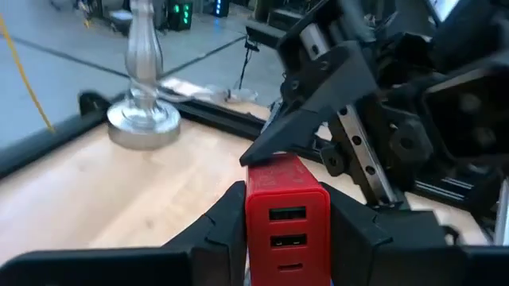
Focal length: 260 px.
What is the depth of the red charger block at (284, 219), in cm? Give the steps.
Real size ≈ 2.6 cm
Endpoints: (247, 220), (329, 219)
Size in the image = √((329 − 247)² + (220 − 219)²) = 82 px
Distance = focal length × real size / size in the image = 260 × 2.6 / 82 = 8.2 cm
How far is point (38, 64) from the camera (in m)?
2.33
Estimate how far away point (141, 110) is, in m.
0.45
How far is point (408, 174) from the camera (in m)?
0.15
